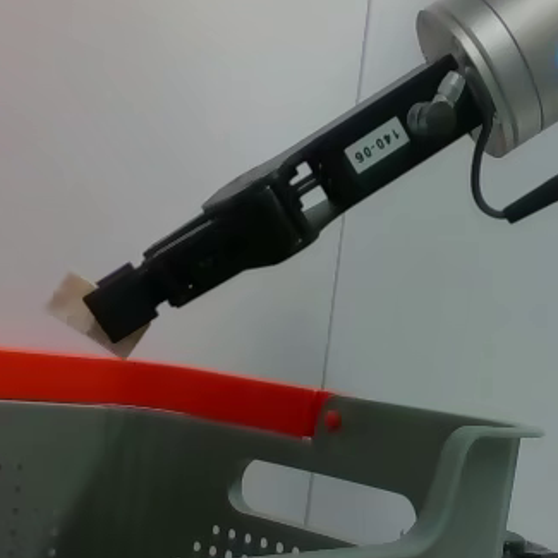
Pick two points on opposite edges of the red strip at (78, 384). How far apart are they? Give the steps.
True size ≈ 2.2 cm
Endpoints: (77, 402), (81, 357)
Apparent size = sqrt((81 - 77)^2 + (402 - 357)^2) = 45 px
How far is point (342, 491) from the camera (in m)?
0.695
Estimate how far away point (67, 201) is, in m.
0.512
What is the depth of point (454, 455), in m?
0.325
